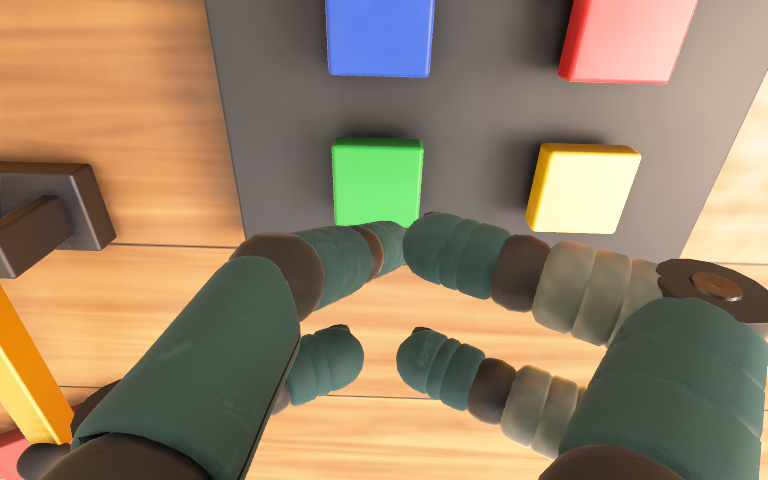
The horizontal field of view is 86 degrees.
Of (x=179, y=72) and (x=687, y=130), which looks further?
(x=179, y=72)

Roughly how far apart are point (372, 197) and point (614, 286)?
12.8cm

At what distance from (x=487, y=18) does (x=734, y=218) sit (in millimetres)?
200

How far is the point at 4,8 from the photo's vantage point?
197 mm

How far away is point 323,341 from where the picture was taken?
0.108 metres

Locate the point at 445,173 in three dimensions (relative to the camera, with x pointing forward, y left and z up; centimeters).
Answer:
(20.3, -3.0, 3.3)

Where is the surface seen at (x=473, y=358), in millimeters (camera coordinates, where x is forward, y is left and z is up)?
(104, -23, -30)

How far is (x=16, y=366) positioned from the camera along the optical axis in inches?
8.75

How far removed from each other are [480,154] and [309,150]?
0.082m

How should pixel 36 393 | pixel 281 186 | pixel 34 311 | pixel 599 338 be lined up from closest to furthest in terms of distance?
pixel 599 338 → pixel 281 186 → pixel 36 393 → pixel 34 311

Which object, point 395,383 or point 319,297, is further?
point 395,383

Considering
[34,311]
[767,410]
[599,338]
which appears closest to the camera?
[599,338]

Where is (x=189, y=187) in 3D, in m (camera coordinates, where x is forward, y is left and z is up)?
(0.243, 0.115, 0.031)

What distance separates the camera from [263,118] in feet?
0.627

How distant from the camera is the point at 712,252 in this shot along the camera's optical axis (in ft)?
0.846

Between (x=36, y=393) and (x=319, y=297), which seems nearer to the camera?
(x=319, y=297)

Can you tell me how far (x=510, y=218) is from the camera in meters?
0.215

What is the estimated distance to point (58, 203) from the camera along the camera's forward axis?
8.90 inches

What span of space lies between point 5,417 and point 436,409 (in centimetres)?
37.6

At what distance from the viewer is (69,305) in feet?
0.958

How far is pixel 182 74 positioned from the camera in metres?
0.210

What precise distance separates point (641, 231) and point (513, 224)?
0.068 metres

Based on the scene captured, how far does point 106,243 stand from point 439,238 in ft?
0.802
